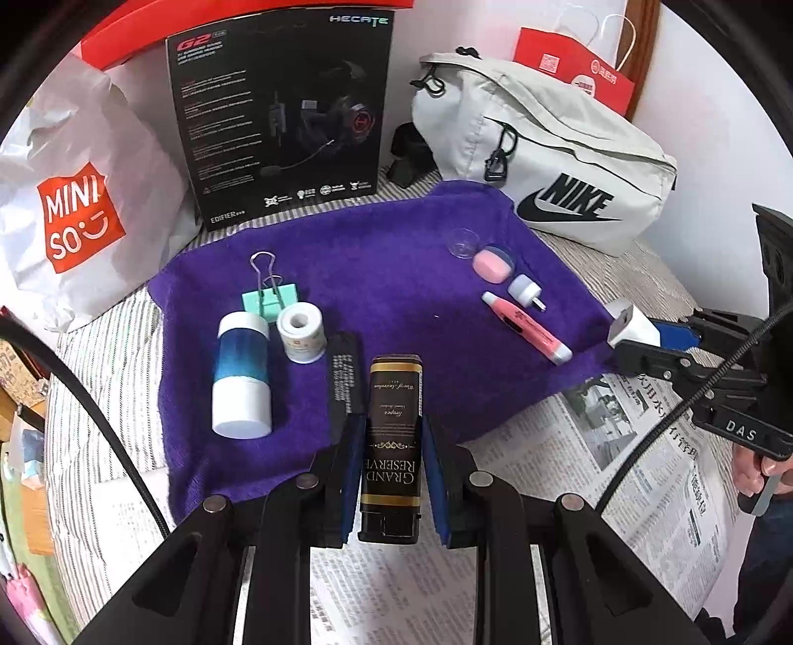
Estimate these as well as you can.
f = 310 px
closer one (the tape roll, the purple towel): the tape roll
closer one (the black strip, the small white cap): the black strip
closer one (the Nike bag, the black headset box): the black headset box
closer one (the pink eraser, the green binder clip): the green binder clip
spatial distance the pink eraser at (491, 263) to the purple towel at (377, 268): 4 inches
the pink pen distance from viewpoint: 9 inches
